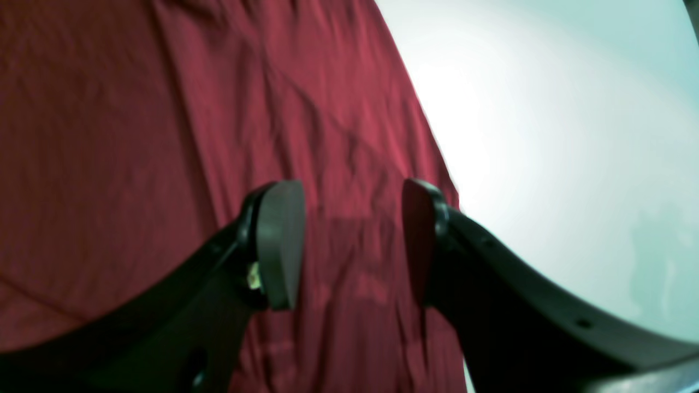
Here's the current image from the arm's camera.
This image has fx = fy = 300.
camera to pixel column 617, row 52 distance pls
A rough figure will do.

about 35cm

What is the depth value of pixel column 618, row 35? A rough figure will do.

about 36cm

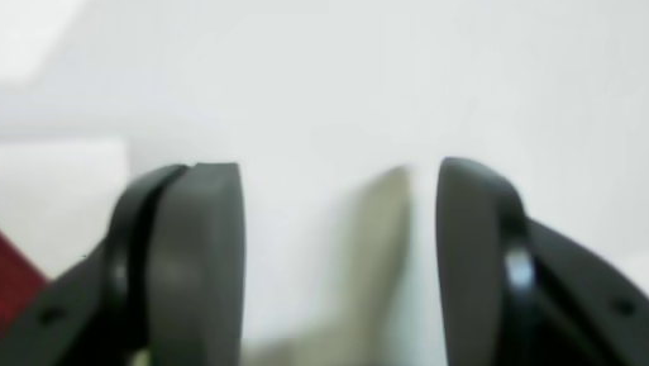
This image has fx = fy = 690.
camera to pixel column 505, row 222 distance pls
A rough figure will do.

about 8cm

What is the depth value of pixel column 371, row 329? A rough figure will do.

about 15cm

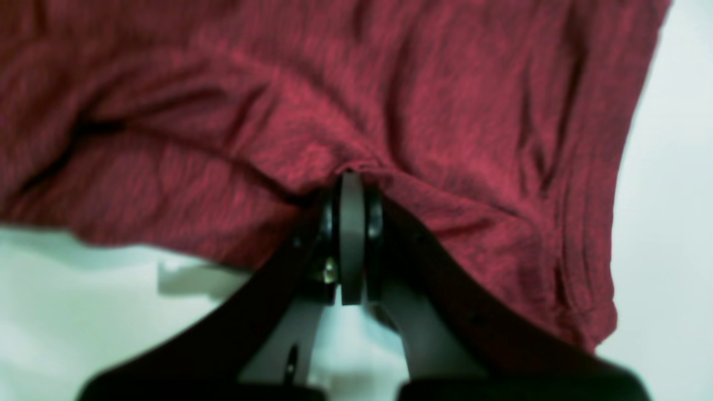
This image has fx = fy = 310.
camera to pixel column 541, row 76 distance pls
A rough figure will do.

about 13cm

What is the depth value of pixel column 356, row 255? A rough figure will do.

about 9cm

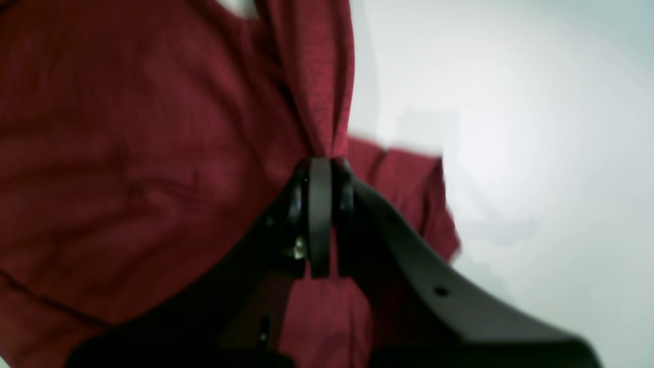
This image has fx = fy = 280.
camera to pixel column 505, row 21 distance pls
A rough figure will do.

about 21cm

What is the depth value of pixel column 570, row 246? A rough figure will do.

about 19cm

